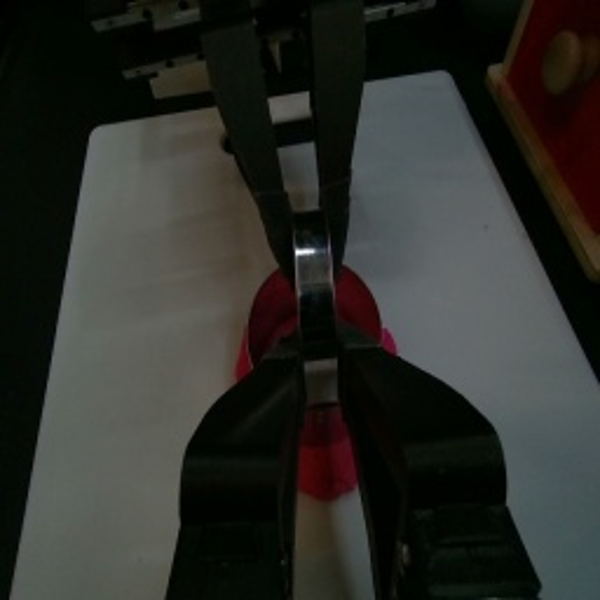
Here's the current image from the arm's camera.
The photo places point (500, 266) at a depth of 21.9 centimeters.
The photo places point (113, 341) at a depth of 20.6 centimeters.
The photo places point (118, 148) at a depth of 27.1 centimeters.
The photo places point (125, 502) at a depth of 17.0 centimeters.
The photo places point (104, 214) at a depth of 24.5 centimeters.
The photo places point (584, 223) at a depth of 21.3 centimeters.
